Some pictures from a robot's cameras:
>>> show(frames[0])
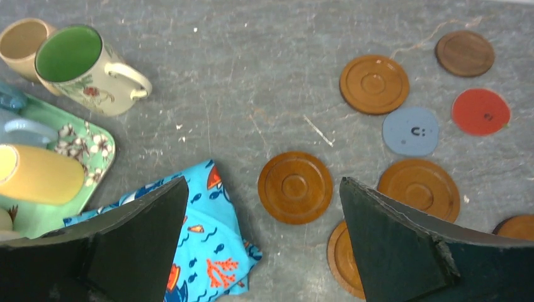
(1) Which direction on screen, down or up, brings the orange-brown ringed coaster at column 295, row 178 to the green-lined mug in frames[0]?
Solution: up
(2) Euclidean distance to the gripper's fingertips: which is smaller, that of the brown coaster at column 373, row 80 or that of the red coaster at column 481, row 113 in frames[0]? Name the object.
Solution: the brown coaster
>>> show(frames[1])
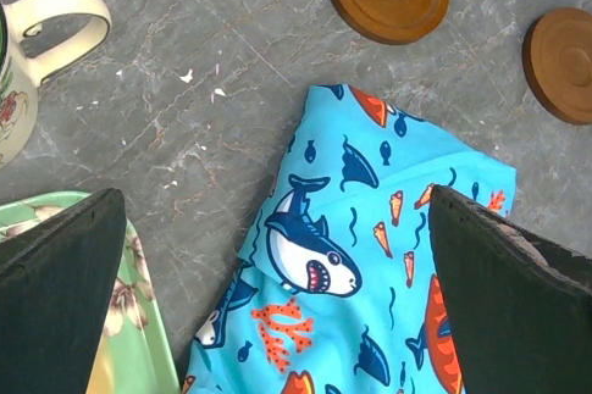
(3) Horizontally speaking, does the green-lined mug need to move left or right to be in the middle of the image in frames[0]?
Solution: right
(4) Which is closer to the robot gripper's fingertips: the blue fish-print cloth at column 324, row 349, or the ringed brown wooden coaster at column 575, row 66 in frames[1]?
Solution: the blue fish-print cloth
